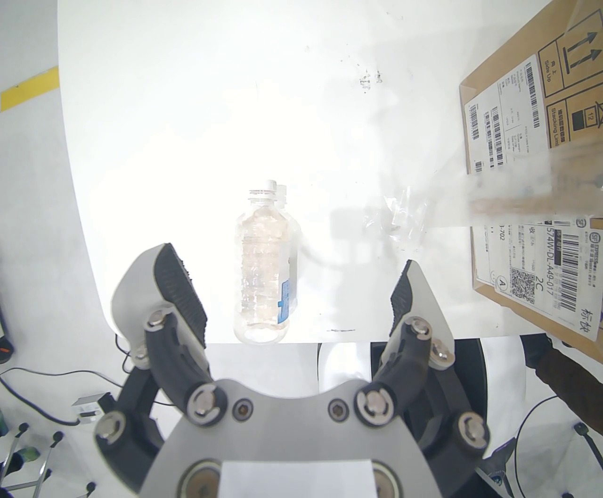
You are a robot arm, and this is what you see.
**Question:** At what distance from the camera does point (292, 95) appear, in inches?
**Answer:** I'd estimate 10.1 inches.

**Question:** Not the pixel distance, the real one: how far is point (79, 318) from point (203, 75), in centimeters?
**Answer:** That's roughly 136.0 centimeters.

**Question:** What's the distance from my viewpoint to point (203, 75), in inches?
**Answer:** 10.3 inches or so.

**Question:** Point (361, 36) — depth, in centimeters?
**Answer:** 23.6 centimeters.

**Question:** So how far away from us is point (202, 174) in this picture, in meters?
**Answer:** About 0.283 meters.

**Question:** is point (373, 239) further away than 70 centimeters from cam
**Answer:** No

